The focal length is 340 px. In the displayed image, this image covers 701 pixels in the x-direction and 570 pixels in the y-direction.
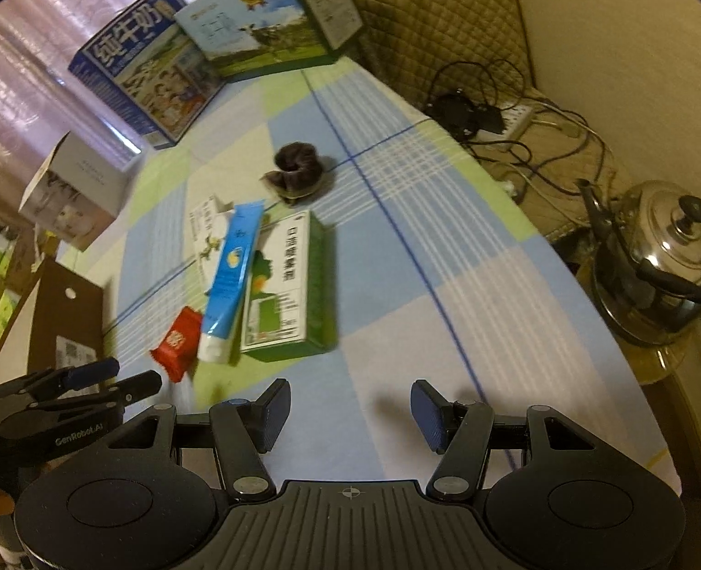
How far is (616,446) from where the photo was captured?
13.7 cm

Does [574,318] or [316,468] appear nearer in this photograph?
[574,318]

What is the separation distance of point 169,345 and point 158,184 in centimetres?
34.2

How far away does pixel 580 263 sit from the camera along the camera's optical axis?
1.746ft

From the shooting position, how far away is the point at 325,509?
1.94 inches

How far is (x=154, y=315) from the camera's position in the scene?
0.345m

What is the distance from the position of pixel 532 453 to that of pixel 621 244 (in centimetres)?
42.8

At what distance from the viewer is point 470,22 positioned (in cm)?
53.7

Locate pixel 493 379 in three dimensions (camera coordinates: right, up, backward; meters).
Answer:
(0.086, -0.056, -0.187)

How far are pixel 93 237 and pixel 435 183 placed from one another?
613 millimetres

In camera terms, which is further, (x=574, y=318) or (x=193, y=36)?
(x=193, y=36)

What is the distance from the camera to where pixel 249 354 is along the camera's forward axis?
0.781 ft

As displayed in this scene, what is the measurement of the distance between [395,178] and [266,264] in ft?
0.437

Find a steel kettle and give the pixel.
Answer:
(661, 262)

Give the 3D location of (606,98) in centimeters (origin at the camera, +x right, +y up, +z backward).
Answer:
(50.8, 38.3, -46.1)

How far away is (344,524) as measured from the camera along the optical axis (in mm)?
46

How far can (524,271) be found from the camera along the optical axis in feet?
0.684

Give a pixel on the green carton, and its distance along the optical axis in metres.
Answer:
[285,286], 0.242 metres

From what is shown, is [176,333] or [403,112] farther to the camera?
[403,112]
